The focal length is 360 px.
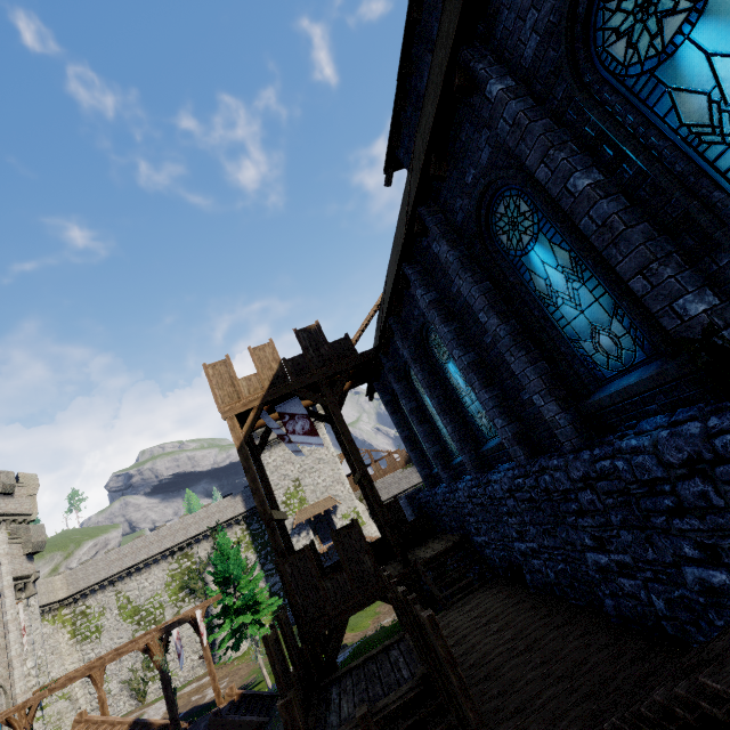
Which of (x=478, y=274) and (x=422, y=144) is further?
(x=422, y=144)

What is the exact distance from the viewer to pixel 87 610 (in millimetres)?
41531

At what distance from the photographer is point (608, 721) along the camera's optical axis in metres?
4.04

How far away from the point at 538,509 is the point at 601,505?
87.5 inches

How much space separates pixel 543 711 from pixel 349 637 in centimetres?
2803

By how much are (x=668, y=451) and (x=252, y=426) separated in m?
12.6

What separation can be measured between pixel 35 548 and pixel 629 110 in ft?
120

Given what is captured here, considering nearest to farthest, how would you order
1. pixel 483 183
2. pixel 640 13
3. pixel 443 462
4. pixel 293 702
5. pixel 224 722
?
pixel 640 13, pixel 483 183, pixel 293 702, pixel 443 462, pixel 224 722

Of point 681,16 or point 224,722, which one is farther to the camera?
point 224,722

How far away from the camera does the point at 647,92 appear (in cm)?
397

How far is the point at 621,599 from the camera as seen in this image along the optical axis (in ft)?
20.4

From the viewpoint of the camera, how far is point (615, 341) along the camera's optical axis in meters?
5.50

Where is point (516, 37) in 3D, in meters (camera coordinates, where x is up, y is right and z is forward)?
(4.51, 2.08, 5.02)

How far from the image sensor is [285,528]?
608 inches

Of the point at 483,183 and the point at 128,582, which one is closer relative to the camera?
the point at 483,183

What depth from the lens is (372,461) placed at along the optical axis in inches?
1965

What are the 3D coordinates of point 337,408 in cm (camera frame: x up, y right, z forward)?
(-176, -112, 1462)

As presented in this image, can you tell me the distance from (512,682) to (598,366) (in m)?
5.56

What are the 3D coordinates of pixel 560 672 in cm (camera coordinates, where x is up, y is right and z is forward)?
(-497, 317, 591)

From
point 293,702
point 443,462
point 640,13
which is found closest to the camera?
point 640,13

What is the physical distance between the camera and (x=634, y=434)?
5.41 m

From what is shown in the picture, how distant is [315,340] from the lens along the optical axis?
15.7 m

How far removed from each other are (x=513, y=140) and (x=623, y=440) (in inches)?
188
